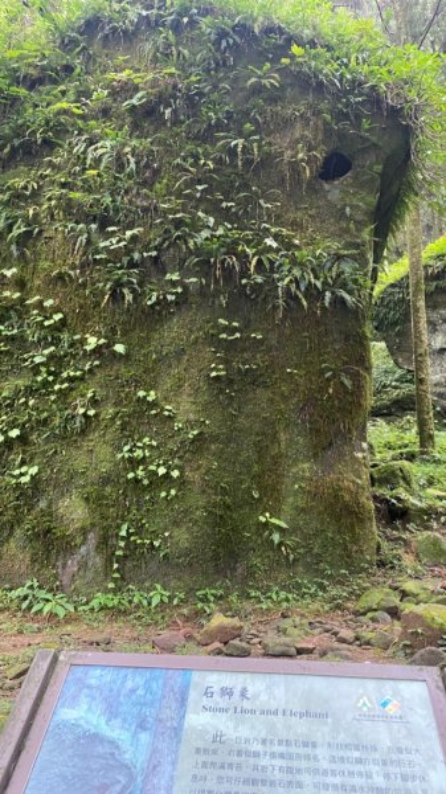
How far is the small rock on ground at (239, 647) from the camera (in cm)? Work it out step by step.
Edge pixels: (223, 647), (251, 650)
True size: about 20.0 cm
Size in pixels = sqrt((251 - 223)^2 + (650 - 647)^2) = 28 px
Focal length: about 540 px
Distance = focal length * true size / size in pixels = 540 * 20.0 / 28 = 385.7 cm
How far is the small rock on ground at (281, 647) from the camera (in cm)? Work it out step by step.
Edge pixels: (262, 649), (296, 649)
True size: about 25.5 cm
Size in pixels = 296 - 262 = 34 px
Distance = focal length * true size / size in pixels = 540 * 25.5 / 34 = 405.0 cm
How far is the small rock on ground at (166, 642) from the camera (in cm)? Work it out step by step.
Edge pixels: (152, 641), (185, 641)
True size: about 27.8 cm
Size in pixels = 185 - 152 = 33 px
Distance = focal length * true size / size in pixels = 540 * 27.8 / 33 = 454.9 cm
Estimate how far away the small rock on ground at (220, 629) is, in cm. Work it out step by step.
Edge pixels: (200, 630), (242, 630)
True size: about 35.0 cm
Size in pixels = 242 - 200 = 42 px
Distance = focal length * true size / size in pixels = 540 * 35.0 / 42 = 450.0 cm
